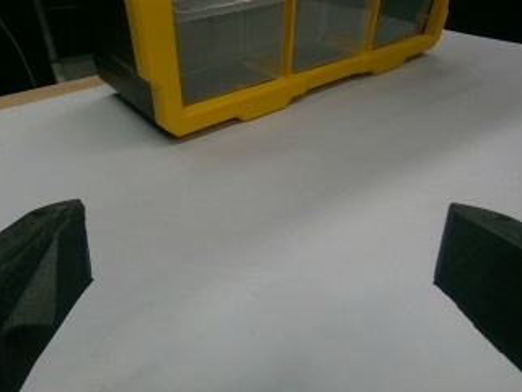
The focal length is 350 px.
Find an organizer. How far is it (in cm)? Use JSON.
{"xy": [207, 61], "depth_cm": 28.0}
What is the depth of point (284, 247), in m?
0.199
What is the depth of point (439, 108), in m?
0.337
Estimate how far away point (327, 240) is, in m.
0.202
